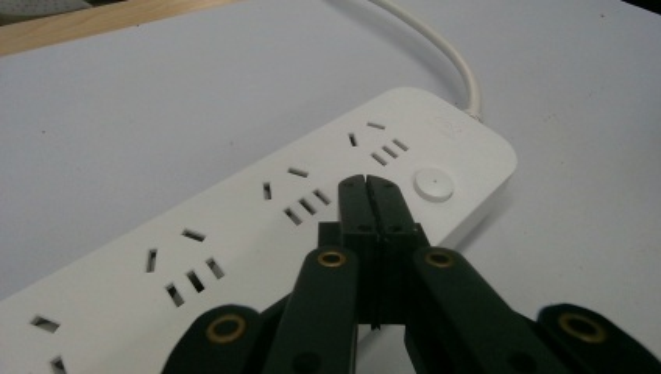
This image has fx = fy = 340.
Say the depth of the strip seen at 234,234. Answer in mm. Don't use digits. One hundred seven millimetres
From where this photo was taken, how far away is the round button seen at 432,184? Answer in mm. Don't use digits. One hundred twenty-three millimetres
Please determine whether the point at 524,86 is closer to the camera than the point at 523,228. No
camera to the point at 217,44 longer than camera to the point at 529,307? Yes
Given the point at 27,324 and the point at 454,299, return the one farther from the camera. The point at 27,324
